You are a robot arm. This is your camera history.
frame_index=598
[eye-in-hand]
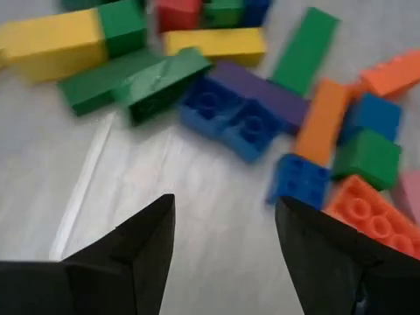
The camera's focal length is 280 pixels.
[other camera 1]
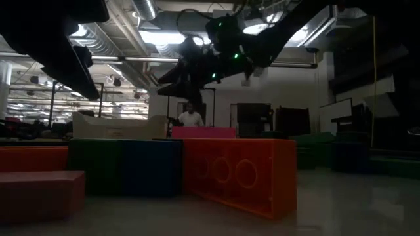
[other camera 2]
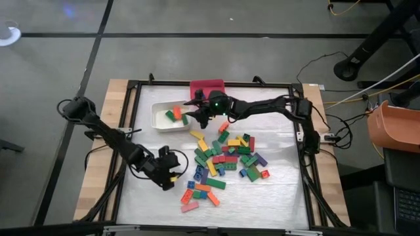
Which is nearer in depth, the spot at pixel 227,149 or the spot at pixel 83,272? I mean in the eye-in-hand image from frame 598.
the spot at pixel 83,272

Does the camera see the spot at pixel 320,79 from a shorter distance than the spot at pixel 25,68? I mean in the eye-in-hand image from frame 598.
no

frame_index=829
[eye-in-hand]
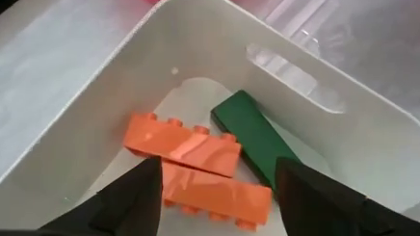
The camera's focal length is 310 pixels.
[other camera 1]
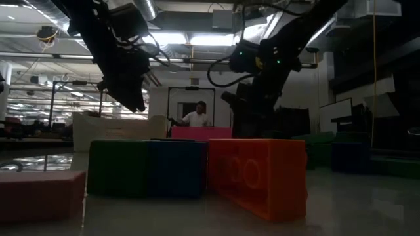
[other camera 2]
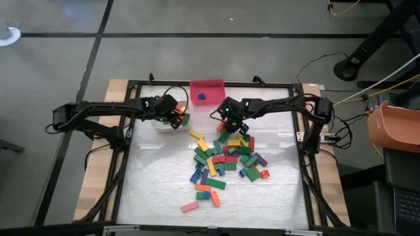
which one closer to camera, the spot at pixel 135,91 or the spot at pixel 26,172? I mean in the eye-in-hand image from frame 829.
the spot at pixel 26,172

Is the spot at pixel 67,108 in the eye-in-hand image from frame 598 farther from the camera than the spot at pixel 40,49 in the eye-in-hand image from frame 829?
no

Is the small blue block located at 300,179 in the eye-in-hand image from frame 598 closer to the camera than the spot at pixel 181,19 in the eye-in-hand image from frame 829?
no

